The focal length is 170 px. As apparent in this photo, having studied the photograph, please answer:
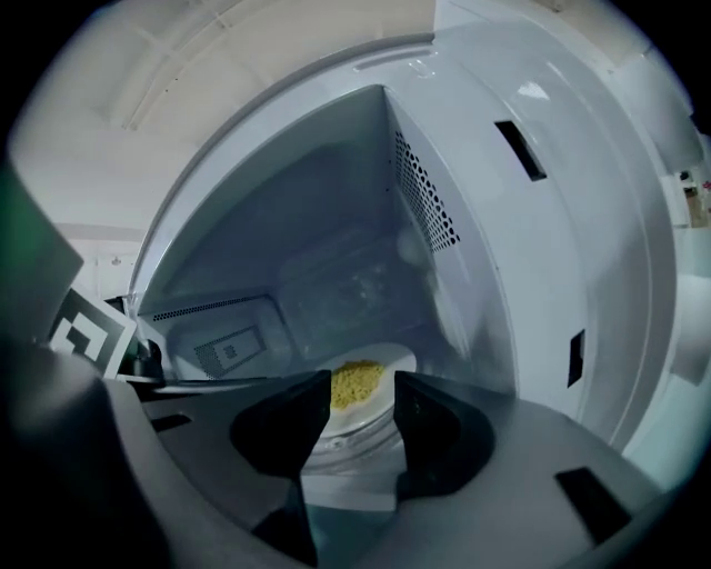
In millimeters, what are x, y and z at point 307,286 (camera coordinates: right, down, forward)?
(-107, -2, 343)

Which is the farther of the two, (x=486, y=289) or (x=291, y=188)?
(x=291, y=188)

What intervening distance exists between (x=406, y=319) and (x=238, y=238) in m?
0.287

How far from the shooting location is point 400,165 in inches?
2.98

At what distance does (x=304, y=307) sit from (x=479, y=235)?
34.8 centimetres

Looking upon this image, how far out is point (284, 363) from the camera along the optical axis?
0.313 metres

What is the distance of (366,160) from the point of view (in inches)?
3.24

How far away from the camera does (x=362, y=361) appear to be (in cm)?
19.2

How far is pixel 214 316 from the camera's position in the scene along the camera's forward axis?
0.214m

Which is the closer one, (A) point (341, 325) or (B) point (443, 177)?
(B) point (443, 177)

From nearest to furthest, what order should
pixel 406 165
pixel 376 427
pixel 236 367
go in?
pixel 406 165
pixel 376 427
pixel 236 367

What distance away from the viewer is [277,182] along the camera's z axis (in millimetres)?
74

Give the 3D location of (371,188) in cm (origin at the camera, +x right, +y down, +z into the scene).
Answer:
(1.0, -7.5, 11.7)

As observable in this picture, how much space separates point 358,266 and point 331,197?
8.19 inches

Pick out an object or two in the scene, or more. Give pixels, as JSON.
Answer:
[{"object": "glass turntable", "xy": [346, 437]}]

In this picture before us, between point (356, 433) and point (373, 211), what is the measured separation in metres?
0.202

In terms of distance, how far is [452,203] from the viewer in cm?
4.9

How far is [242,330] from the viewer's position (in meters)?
0.271
